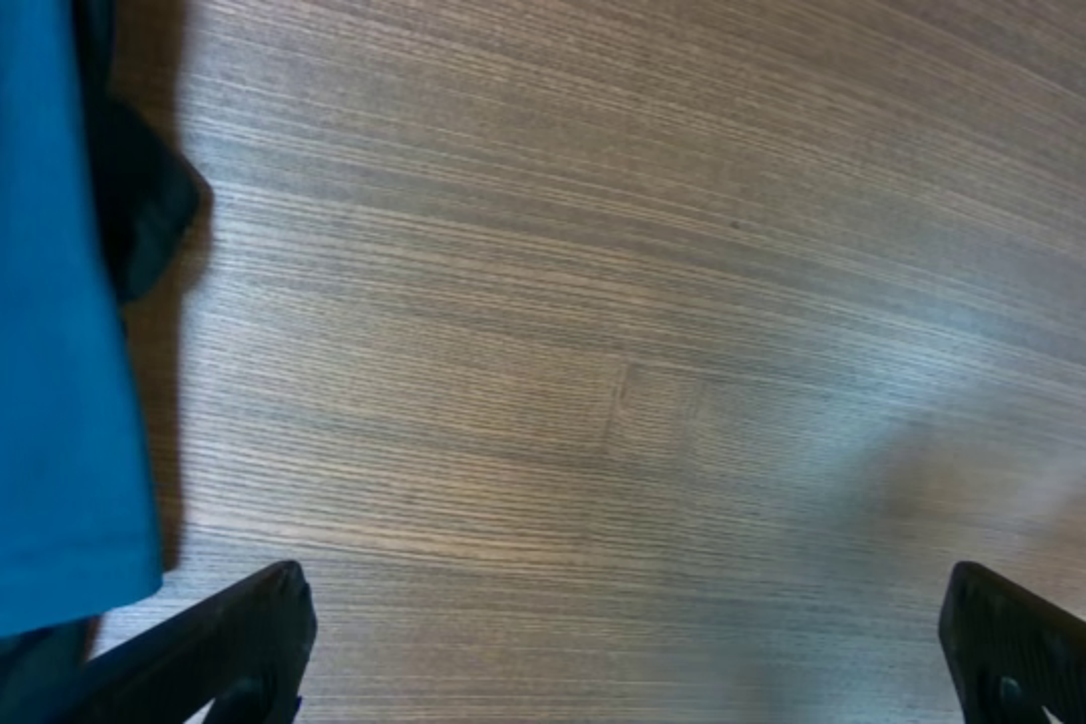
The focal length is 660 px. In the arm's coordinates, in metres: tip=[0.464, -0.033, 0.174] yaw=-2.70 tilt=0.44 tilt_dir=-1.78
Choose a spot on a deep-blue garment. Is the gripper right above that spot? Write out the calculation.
Deep-blue garment: at (75, 560)
Where the gripper would land: (507, 398)
Gap right in the image ≈ -0.147 m
Gap up in the image ≈ -0.048 m
Image right, in the arm's axes = (cos(yaw), sin(yaw)) = (cos(-2.70), sin(-2.70)) = (-0.904, -0.427)
Image up, in the arm's axes = (-sin(yaw), cos(yaw)) = (0.427, -0.904)
Move = gap right × image right + gap up × image up = -0.147 × (-0.904, -0.427) + (-0.048) × (0.427, -0.904) = (0.112, 0.106) m
New position = tip + move = (0.464, -0.033) + (0.112, 0.106) = (0.576, 0.073) m
Distance to move = √(0.112² + 0.106²) = 0.154 m
Lined up (within 0.02 m)? 0.154 ≥ 0.02, so no
